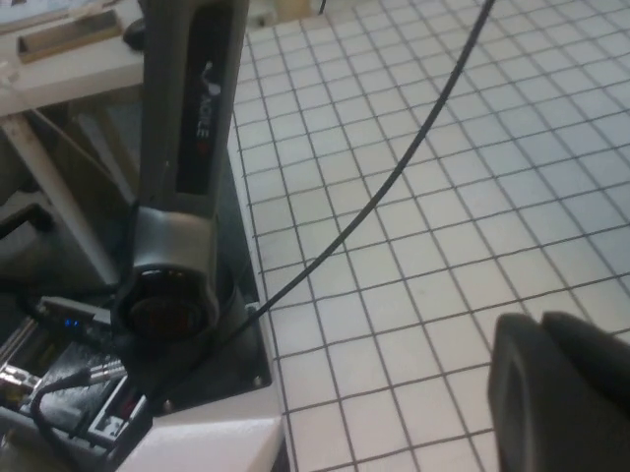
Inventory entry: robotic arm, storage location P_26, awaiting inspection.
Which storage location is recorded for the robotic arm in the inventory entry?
The recorded storage location is P_26.
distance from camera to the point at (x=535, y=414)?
The camera is 6.9 cm from the point at (x=535, y=414).
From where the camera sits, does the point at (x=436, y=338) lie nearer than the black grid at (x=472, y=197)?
Yep
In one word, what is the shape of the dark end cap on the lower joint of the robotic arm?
Round
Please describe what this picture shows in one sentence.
A robotic arm with a dark cable stands at the left beside a white surface marked with dark lines, while a dark object intrudes at the lower right and part of a white table is visible at the upper left.
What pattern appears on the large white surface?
A grid of dark lines
